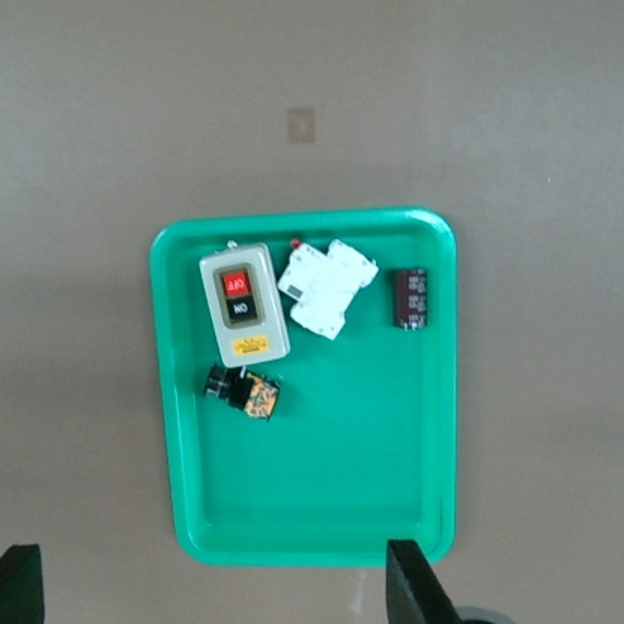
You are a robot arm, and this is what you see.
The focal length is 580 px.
1. Is the tray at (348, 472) right of the gripper or left of it?
Right.
2. how far ahead along the gripper direction is the tray
38.7 cm.
